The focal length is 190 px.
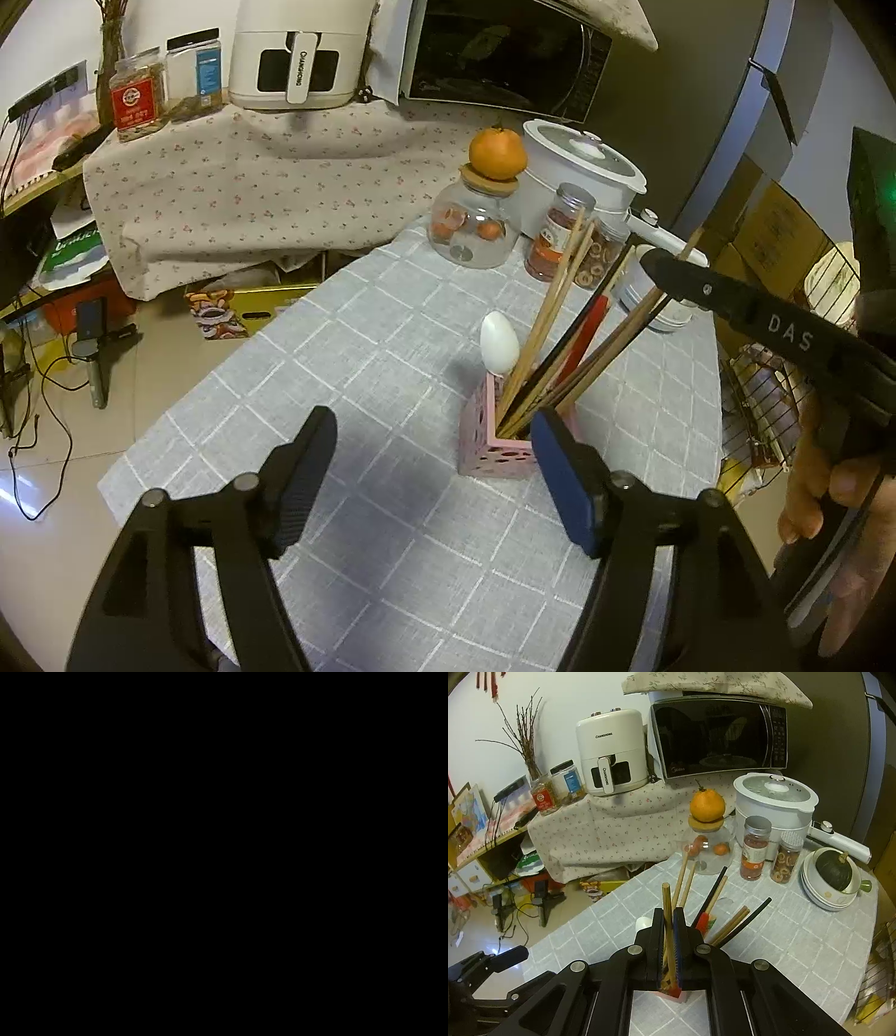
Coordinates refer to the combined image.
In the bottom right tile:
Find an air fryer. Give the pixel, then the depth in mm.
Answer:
(611, 752), 495 mm

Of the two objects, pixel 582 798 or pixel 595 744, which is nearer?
pixel 595 744

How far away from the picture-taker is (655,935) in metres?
0.088

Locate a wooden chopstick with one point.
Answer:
(667, 904)

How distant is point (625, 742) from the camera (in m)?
0.495

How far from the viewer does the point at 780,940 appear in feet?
0.950

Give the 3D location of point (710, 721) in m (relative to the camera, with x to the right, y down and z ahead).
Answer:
(0.109, -0.381, 0.425)

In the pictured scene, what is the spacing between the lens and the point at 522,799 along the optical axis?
0.733m

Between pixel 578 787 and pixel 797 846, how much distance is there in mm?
681

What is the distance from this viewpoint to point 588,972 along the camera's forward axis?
0.060m

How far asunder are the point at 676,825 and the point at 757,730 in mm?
443

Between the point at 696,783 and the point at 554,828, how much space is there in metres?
0.537

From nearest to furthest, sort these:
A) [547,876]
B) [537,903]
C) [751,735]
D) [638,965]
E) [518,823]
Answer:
[638,965]
[751,735]
[518,823]
[537,903]
[547,876]

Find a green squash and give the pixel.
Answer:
(834, 872)

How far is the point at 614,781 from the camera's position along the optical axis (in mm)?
551

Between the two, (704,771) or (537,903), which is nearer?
(704,771)

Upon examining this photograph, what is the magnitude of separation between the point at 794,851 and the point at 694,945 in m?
0.358

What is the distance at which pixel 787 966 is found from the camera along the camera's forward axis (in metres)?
0.248

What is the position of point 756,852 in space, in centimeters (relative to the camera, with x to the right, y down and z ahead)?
(17.8, -0.4, 36.4)

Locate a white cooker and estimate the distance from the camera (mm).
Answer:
(774, 803), 341 mm

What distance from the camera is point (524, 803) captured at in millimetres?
665
